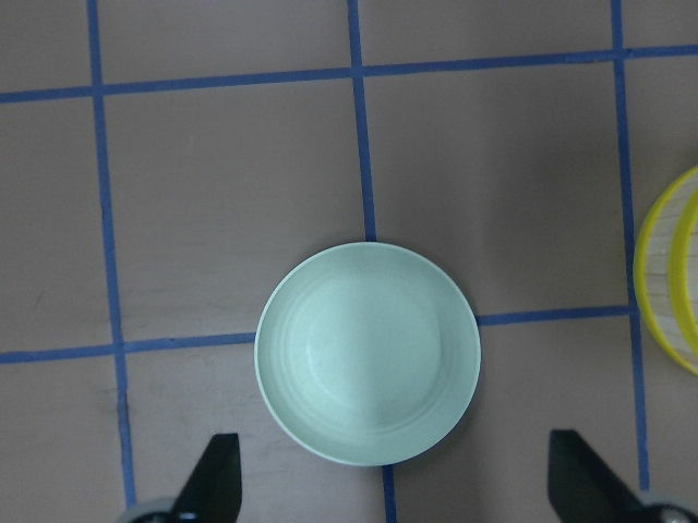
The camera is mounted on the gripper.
the surface at [614, 484] camera distance (centimeters) ... 11.6
the surface at [632, 209] camera distance (centimeters) ... 47.5
the surface at [397, 264] camera distance (centimeters) ... 46.1
the surface at [58, 233] camera distance (centimeters) ... 47.2
